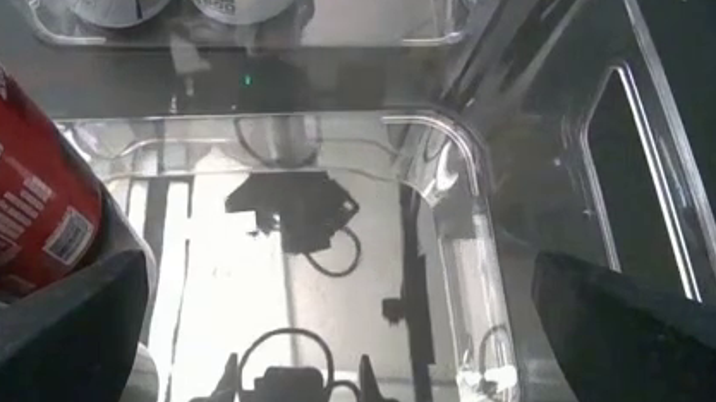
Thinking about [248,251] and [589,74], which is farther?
[248,251]

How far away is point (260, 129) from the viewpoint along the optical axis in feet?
0.83

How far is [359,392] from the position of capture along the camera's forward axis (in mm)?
219

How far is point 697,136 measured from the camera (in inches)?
11.13

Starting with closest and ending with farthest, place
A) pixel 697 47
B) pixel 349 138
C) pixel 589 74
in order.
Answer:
pixel 589 74 → pixel 349 138 → pixel 697 47

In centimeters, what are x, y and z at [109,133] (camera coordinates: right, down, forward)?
(-11.3, -3.1, 24.2)

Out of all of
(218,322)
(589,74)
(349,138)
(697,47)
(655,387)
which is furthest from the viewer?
(697,47)

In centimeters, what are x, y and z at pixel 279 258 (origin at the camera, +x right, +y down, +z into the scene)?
(-3.4, 2.4, 23.3)

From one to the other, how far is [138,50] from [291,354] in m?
0.16

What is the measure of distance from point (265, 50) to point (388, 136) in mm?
74

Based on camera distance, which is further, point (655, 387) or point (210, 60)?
point (210, 60)

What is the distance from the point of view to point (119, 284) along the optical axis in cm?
8.9

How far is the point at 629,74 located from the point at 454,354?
12.3 centimetres

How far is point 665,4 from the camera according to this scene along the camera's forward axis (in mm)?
311

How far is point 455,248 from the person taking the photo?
246 millimetres

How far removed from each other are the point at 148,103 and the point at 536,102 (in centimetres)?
16.8

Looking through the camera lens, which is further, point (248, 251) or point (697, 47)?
point (697, 47)

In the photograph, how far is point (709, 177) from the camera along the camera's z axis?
0.28 meters

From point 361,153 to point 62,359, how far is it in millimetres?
192

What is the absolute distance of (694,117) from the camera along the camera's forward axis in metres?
0.29

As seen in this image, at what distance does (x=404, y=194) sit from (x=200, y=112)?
3.98 inches

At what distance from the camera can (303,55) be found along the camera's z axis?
0.27 metres

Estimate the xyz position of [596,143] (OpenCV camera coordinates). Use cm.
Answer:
(7.6, -1.9, 18.6)
